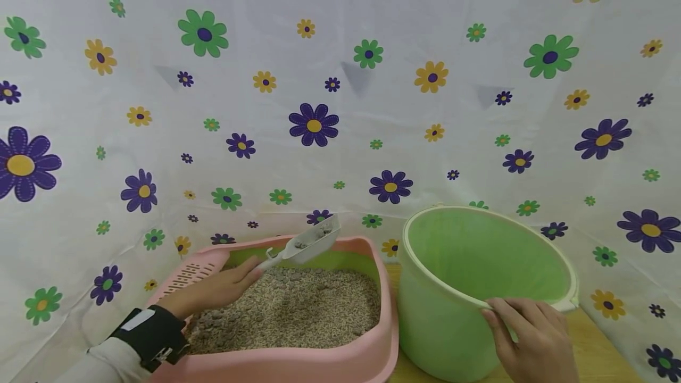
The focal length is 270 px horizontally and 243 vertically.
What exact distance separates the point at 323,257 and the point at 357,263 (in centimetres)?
8.7

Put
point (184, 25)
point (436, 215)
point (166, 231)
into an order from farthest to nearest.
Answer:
point (166, 231) → point (436, 215) → point (184, 25)

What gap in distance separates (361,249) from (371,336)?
0.268 meters

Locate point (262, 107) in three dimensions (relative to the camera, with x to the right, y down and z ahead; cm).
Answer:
(-16.8, -17.4, 51.1)

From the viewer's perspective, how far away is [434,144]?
0.563m

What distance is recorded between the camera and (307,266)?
698 millimetres

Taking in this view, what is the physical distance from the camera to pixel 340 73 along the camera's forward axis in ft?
1.573

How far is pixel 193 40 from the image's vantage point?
0.449 metres

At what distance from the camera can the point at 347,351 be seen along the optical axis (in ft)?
1.273

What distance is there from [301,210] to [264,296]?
0.237 metres

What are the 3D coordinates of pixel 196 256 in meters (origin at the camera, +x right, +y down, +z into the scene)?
(-0.347, 0.161, 0.609)

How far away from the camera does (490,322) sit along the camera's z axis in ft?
1.104

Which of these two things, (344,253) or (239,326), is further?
(344,253)

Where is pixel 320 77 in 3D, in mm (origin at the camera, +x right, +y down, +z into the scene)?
(-56, -223, 481)

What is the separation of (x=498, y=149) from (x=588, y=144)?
16.7cm

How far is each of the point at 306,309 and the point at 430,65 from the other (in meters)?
0.602

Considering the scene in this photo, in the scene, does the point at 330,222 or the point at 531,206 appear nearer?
the point at 330,222

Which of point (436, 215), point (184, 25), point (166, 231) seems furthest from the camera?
point (166, 231)

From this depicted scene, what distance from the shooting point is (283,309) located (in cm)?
61.0

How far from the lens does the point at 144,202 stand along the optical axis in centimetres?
56.0

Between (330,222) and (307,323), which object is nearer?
(330,222)

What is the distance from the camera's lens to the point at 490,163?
58.2 cm

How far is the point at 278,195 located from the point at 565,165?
62.8 cm
